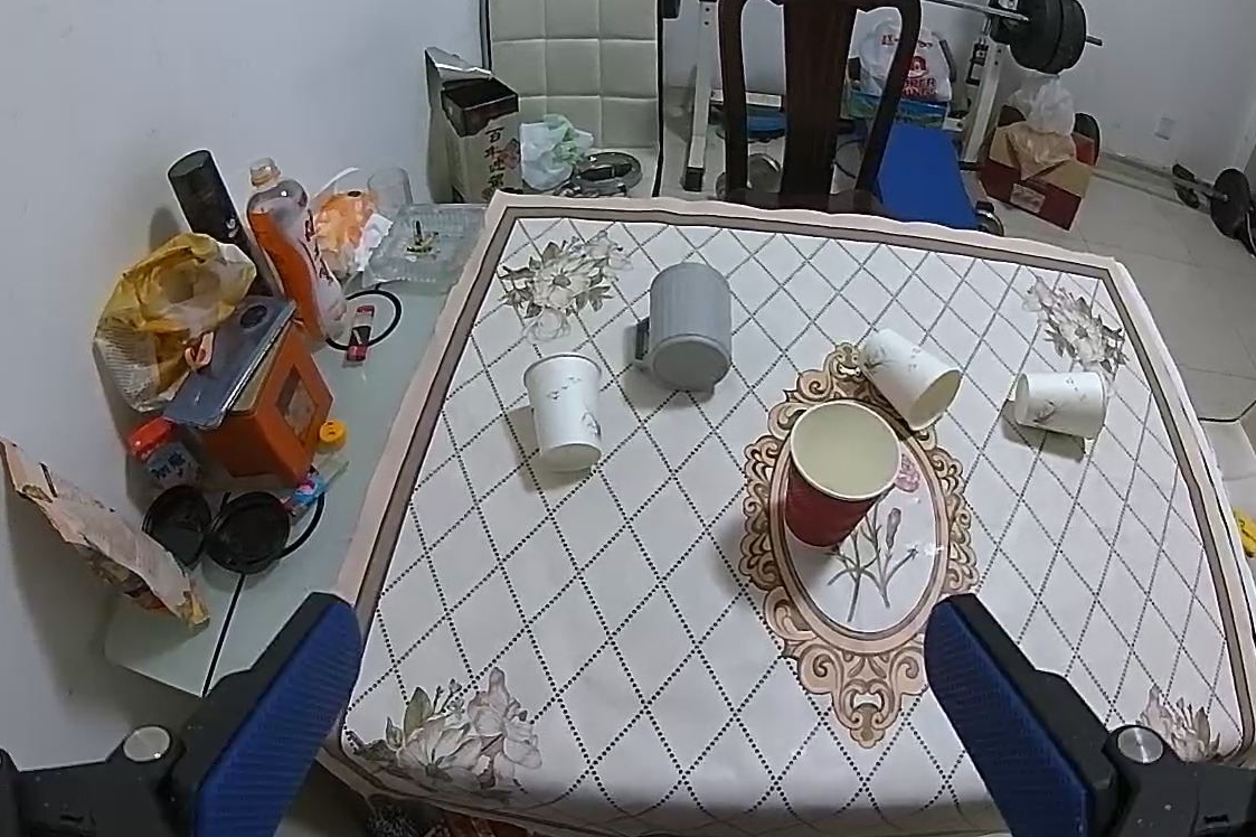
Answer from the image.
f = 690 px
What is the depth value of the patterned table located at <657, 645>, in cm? Roughly 52.1 cm.
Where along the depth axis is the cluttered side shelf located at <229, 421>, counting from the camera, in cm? The camera is 53.8 cm from the cluttered side shelf located at <229, 421>.
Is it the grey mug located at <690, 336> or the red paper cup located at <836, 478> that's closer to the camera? The red paper cup sits closer.
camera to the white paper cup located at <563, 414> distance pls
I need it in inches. Approximately 23.6 in.
